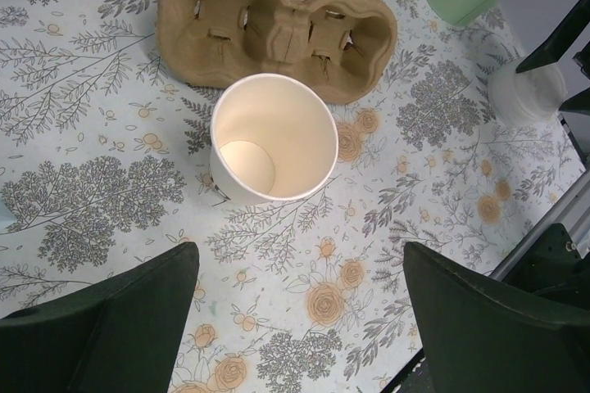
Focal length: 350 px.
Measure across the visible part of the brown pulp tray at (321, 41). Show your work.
Real span ~ 21.5 cm
Edges: (160, 51), (392, 51)
Span in the image = 392 - 160 = 232 px
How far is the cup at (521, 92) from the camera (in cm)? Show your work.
Real span ~ 9.8 cm
Edges: (490, 101), (564, 81)
Span in the image = sqrt((564 - 490)**2 + (101 - 81)**2) = 77 px
Distance from the camera = focal length * real span / span in the image = 350 * 9.8 / 77 = 44.5 cm
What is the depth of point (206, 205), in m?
0.318
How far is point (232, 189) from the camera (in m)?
0.255
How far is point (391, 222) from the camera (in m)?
0.393
